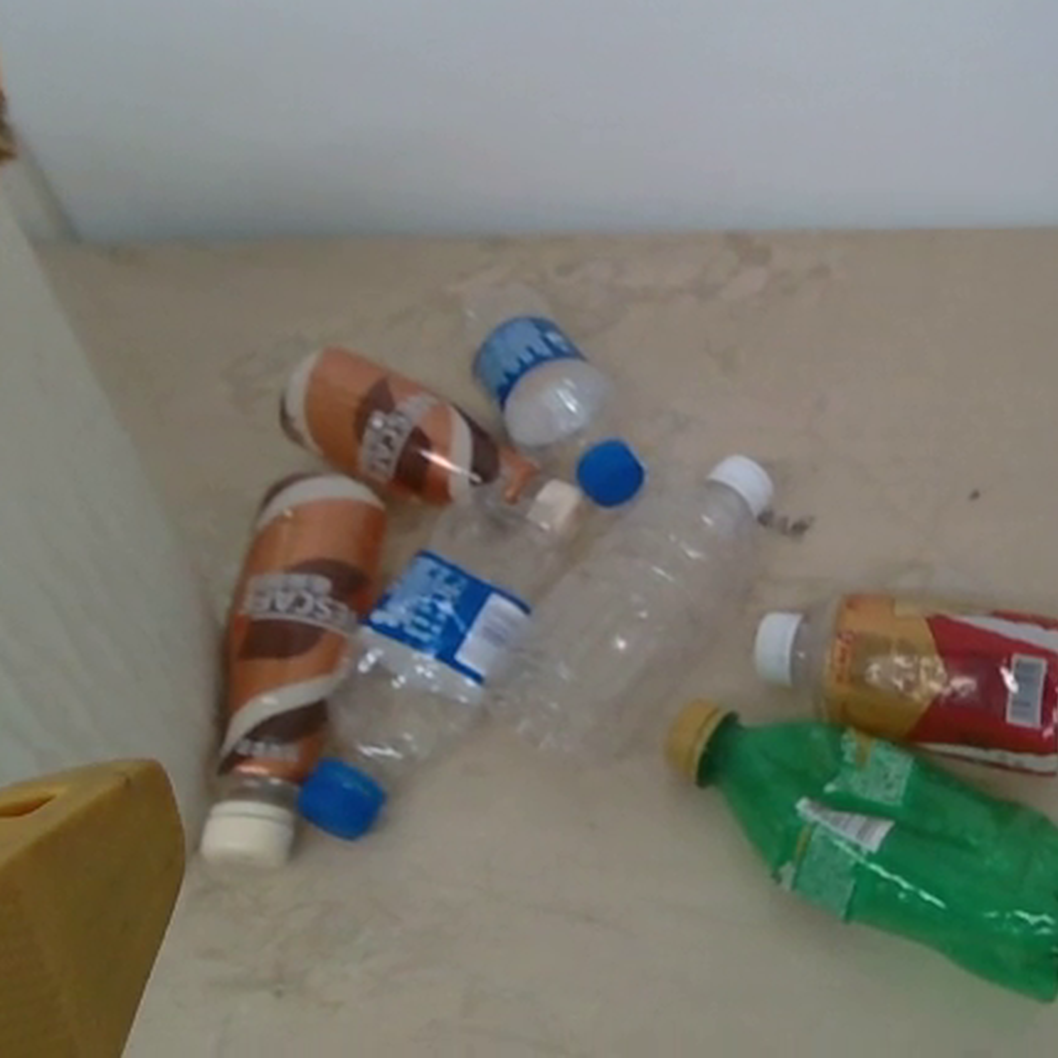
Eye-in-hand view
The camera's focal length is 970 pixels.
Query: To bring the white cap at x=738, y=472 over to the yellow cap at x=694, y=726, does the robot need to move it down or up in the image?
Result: down
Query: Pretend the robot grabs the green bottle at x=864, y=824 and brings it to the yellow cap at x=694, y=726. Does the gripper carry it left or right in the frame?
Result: left
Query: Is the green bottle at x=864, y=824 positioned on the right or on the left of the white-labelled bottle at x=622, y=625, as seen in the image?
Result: right
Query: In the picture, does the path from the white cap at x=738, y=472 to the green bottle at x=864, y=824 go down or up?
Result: down
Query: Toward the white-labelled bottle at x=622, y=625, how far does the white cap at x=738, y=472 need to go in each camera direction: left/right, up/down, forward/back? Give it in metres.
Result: left by 0.052 m, down by 0.061 m and back by 0.060 m
